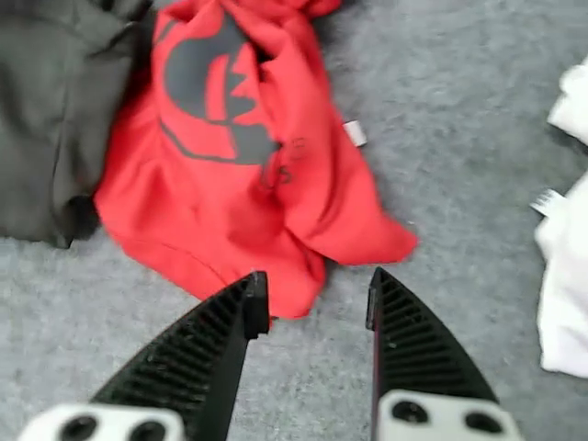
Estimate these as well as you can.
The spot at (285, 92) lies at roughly 20 centimeters from the camera.
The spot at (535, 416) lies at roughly 25 centimeters from the camera.
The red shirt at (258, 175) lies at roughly 20 centimeters from the camera.
